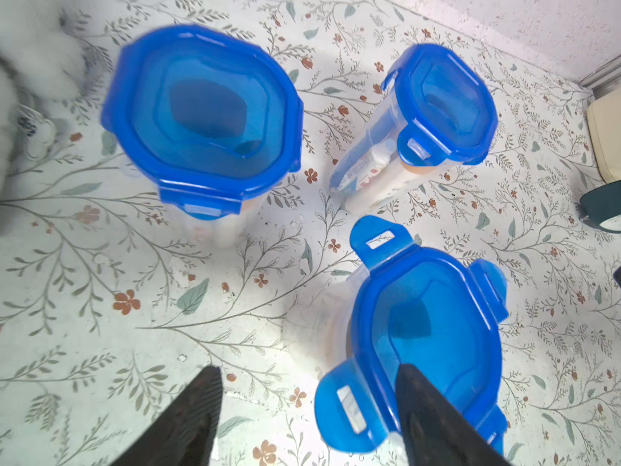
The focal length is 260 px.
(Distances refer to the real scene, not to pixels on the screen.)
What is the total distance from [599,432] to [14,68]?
27.45 inches

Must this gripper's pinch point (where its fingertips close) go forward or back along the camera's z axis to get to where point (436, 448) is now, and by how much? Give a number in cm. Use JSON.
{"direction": "back", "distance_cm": 2.7}

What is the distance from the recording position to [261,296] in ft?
0.81

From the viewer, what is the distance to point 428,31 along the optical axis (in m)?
0.43

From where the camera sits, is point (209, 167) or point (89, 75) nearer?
point (209, 167)

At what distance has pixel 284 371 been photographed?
23.7 centimetres

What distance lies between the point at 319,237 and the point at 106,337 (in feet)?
0.64

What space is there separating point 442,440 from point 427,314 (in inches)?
2.70

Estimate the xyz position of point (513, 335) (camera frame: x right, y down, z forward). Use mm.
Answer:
(257, 122, 325)

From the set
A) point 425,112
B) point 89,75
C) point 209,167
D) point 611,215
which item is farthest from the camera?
point 611,215

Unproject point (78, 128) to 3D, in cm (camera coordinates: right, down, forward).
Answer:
(-20.4, -8.7, 23.3)

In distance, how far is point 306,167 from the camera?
0.29 m

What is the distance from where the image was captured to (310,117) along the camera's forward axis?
12.23 inches

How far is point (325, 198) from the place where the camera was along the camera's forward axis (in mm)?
291

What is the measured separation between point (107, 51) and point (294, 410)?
364mm

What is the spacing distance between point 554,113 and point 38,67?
74.5 cm

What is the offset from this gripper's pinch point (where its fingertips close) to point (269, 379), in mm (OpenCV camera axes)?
(-38, 71, 135)

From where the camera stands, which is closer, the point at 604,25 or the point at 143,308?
the point at 143,308

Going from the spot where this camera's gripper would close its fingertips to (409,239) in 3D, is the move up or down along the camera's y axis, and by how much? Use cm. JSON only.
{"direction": "up", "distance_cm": 4.7}

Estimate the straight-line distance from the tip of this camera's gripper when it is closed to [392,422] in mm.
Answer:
37

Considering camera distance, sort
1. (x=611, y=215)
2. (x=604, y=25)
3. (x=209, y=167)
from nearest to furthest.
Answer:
(x=209, y=167) < (x=611, y=215) < (x=604, y=25)

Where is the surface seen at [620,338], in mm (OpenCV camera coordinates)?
(478, 151, 392)

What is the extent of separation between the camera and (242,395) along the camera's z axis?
0.22 m

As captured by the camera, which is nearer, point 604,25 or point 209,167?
point 209,167

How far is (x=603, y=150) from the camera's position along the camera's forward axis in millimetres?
490

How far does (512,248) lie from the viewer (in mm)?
362

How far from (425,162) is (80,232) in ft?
0.90
